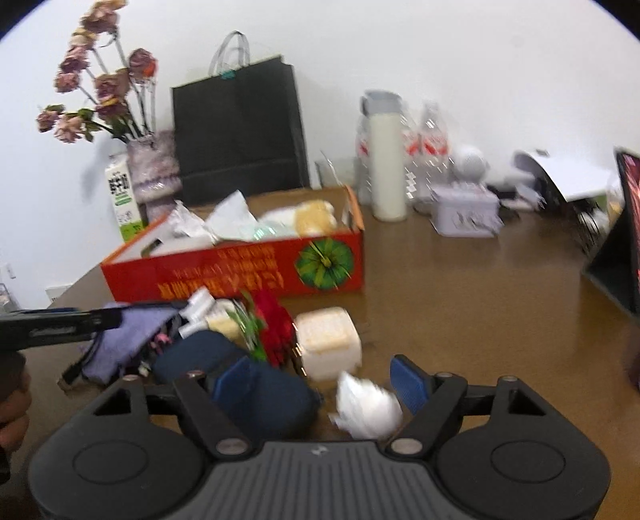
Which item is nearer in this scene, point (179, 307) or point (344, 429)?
point (344, 429)

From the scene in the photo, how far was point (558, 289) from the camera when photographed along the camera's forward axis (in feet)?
0.88

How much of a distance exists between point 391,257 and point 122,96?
573mm

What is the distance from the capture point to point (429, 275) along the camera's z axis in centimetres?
32.9

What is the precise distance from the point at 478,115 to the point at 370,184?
315 mm

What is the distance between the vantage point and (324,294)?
315mm

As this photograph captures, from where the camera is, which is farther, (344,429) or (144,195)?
(144,195)

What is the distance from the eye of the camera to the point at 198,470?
46 mm

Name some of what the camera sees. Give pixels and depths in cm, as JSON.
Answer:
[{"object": "cream cube-shaped block", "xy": [328, 344], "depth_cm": 20.3}, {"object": "red-and-green ornament", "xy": [268, 328], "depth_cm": 20.7}, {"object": "crumpled white paper ball", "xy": [368, 408], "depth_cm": 16.2}]

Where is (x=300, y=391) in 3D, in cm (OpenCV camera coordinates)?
(-1.3, 6.3, 17.4)

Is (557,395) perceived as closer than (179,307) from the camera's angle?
Yes

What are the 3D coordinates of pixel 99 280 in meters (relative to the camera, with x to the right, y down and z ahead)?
(-0.423, -0.015, 0.450)

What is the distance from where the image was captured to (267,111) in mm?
459

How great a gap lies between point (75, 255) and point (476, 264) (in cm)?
117.1

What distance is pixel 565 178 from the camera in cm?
41.4

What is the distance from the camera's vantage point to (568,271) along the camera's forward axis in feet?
0.97

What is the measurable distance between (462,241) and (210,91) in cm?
52.5

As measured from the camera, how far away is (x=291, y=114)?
46.4cm
